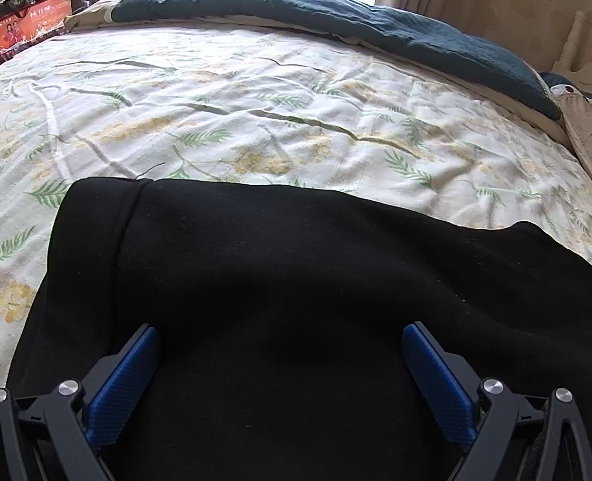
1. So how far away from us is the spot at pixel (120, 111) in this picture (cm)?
22.3
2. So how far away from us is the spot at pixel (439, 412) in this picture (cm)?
7.4
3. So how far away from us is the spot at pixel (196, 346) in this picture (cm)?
9.9
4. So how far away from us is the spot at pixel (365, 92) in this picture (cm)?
33.7
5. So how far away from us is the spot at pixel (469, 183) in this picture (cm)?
24.0
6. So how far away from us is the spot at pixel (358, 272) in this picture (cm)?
11.1
